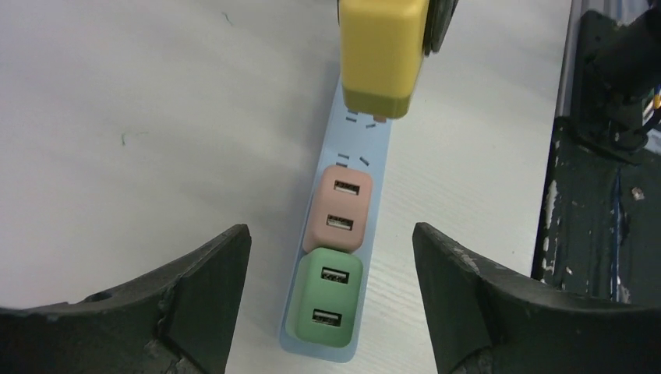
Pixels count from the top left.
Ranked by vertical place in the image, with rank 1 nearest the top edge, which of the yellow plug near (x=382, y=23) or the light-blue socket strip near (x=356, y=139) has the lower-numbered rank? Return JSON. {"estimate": "the yellow plug"}
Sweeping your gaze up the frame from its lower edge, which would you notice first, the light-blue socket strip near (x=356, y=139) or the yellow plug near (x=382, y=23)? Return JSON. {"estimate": "the light-blue socket strip"}
